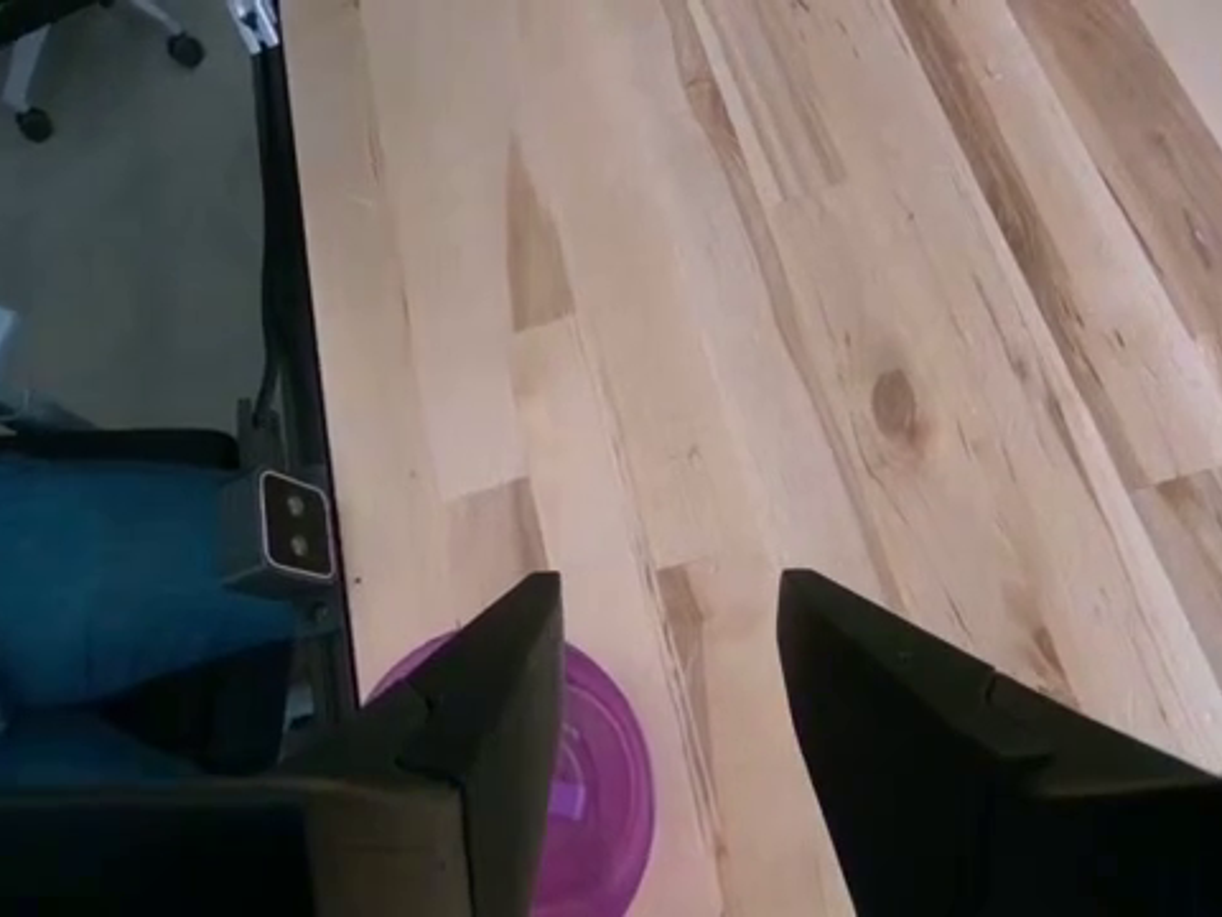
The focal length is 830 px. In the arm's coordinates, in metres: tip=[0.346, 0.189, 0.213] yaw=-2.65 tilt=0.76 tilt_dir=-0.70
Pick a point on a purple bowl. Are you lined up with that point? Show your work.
Purple bowl: at (602, 790)
Going straight down, the gripper lands at: (833, 697)
Offset right in the picture ≈ -0.090 m
Offset up in the picture ≈ -0.034 m
Picture right, in the arm's axes = (cos(yaw), sin(yaw)) = (cos(-2.65), sin(-2.65)) = (-0.882, -0.472)
Picture up, in the arm's axes = (-sin(yaw), cos(yaw)) = (0.472, -0.882)
Move = offset right × picture right + offset up × picture up = -0.090 × (-0.882, -0.472) + (-0.034) × (0.472, -0.882) = (0.063, 0.072) m
Target = tip + move = (0.346, 0.189) + (0.063, 0.072) = (0.409, 0.261) m
Distance to move = √(0.063² + 0.072²) = 0.096 m
Lined up (within 0.02 m)? 0.096 ≥ 0.02, so no
